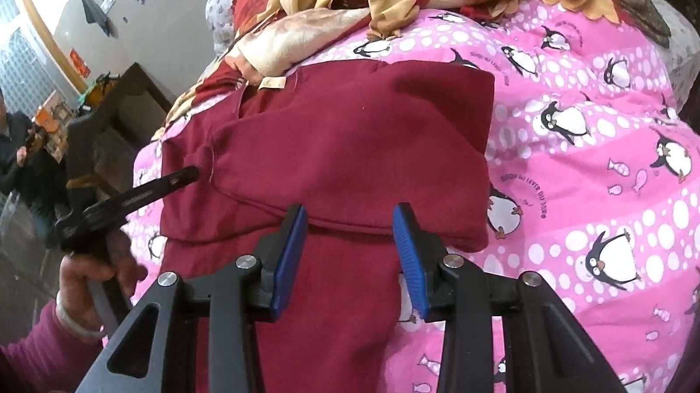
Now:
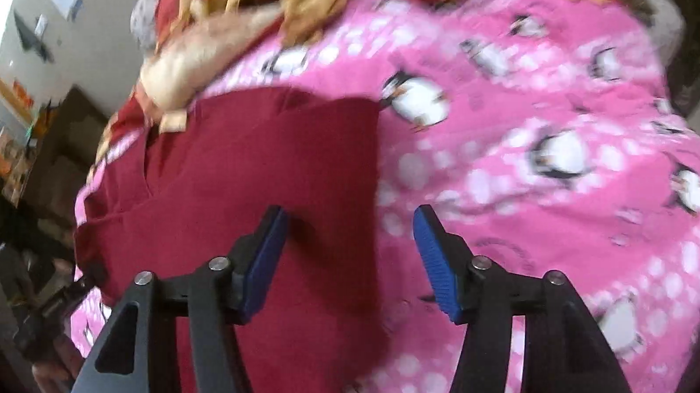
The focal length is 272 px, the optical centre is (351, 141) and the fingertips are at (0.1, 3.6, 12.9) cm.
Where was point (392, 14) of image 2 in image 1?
[453, 22]
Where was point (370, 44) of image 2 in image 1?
[437, 40]
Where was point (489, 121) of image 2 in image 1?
[517, 94]
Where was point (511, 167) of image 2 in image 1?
[529, 124]
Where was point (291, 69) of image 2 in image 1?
[379, 51]
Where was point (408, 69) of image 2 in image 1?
[463, 56]
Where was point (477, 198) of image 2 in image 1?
[505, 145]
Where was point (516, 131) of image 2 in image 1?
[535, 102]
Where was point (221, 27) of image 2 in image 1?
[318, 18]
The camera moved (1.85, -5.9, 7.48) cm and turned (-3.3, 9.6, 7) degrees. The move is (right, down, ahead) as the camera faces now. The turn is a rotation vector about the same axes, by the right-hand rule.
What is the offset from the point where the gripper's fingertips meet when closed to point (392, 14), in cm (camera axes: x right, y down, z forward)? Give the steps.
In image 1: (453, 22)
Lens distortion: too large to triangulate
Depth by eye ≈ 23.1 cm
Right of the camera ≈ 3.8 cm
Down from the camera ≈ -11.8 cm
From the fingertips = (right, down, depth) - fingertips = (3.8, -11.8, 23.1) - (0.1, 3.6, 12.9) = (3.7, -15.4, 10.2) cm
If I closed now, would that point be between the fingertips? no
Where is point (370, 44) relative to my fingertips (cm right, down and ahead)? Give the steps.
In image 1: (437, 40)
Lens distortion: too large to triangulate
Depth by eye ≈ 20.0 cm
Right of the camera ≈ 1.5 cm
Down from the camera ≈ -7.5 cm
From the fingertips = (right, down, depth) - fingertips = (1.5, -7.5, 20.0) - (0.1, 3.6, 12.9) = (1.4, -11.1, 7.1) cm
If I closed now, would that point be between the fingertips? no
